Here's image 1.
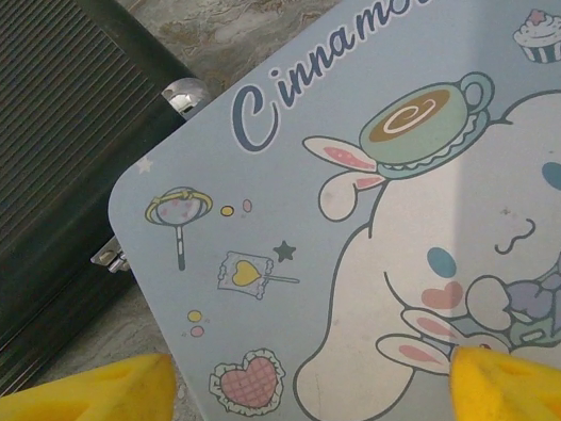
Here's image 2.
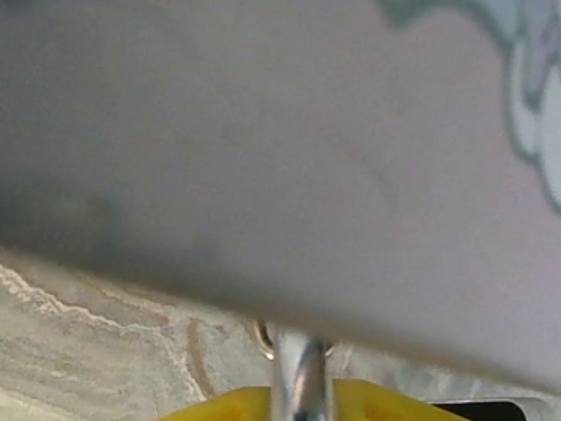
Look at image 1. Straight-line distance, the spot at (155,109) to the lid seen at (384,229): 0.098 m.
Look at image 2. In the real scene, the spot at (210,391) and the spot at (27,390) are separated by 0.047 m, point to point.
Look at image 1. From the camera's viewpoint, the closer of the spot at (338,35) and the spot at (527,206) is the spot at (527,206).
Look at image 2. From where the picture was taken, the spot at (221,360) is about 0.143 m away.
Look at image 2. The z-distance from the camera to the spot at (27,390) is 0.104 m.
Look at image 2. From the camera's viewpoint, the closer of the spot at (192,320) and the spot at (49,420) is the spot at (49,420).
